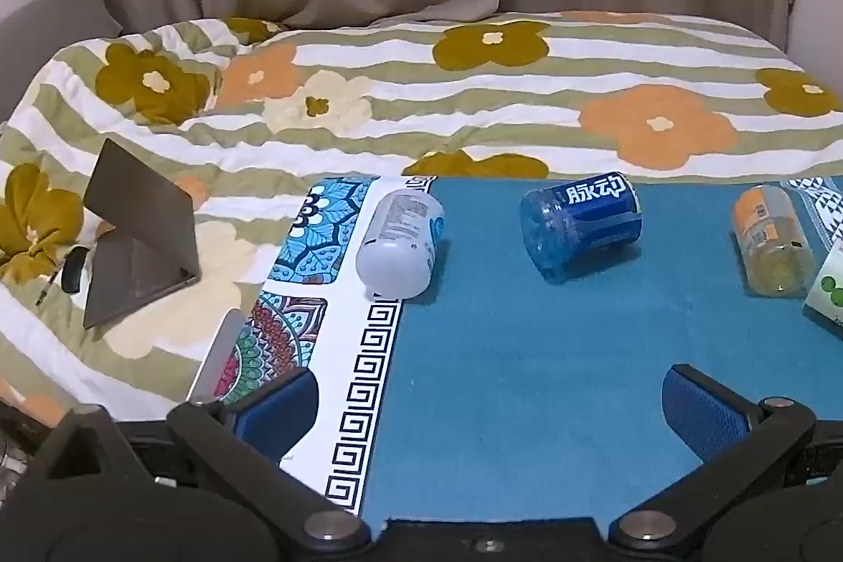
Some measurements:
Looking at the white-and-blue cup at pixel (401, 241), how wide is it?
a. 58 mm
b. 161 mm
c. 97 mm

a. 58 mm

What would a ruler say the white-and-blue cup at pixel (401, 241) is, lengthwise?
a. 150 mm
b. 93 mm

b. 93 mm

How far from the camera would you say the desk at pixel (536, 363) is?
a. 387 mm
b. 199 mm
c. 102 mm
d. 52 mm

a. 387 mm

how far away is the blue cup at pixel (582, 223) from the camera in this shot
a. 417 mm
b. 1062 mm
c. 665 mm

a. 417 mm

